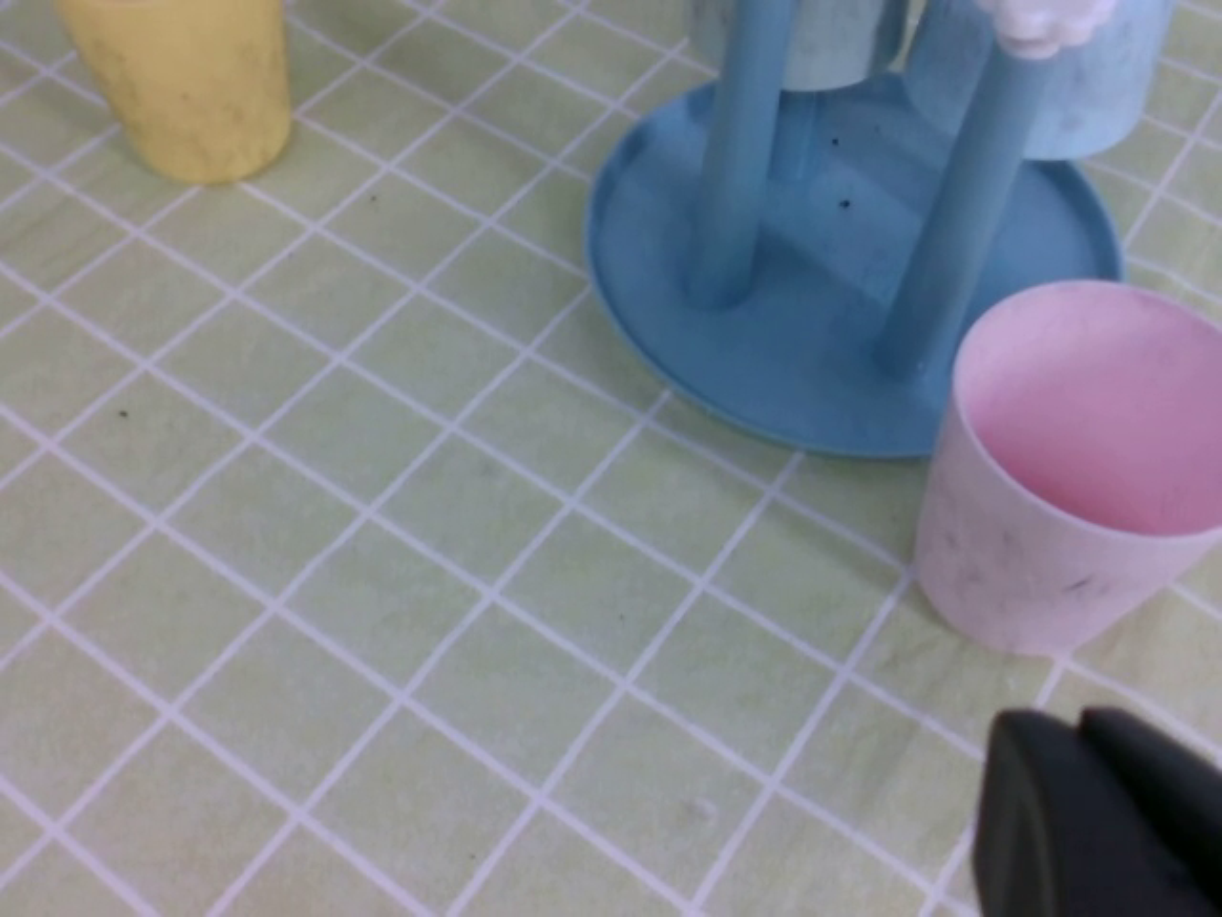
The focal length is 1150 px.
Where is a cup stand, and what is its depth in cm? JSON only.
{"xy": [799, 253], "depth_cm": 41.7}
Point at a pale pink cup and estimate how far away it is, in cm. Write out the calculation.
Location: (1075, 491)
Opposite edges: (1069, 283), (1069, 650)
Size in pixels = 650 − 283 = 367 px
True size ≈ 10.0 cm
Depth = focal length × true size / size in pixels = 1150 × 10.0 / 367 = 31.3 cm
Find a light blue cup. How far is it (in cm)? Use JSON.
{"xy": [1100, 81], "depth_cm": 34.1}
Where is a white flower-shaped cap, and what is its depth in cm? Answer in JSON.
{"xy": [1033, 27], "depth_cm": 27.1}
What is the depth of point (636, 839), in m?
0.304
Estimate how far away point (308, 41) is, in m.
0.474
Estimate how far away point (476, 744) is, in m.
0.317
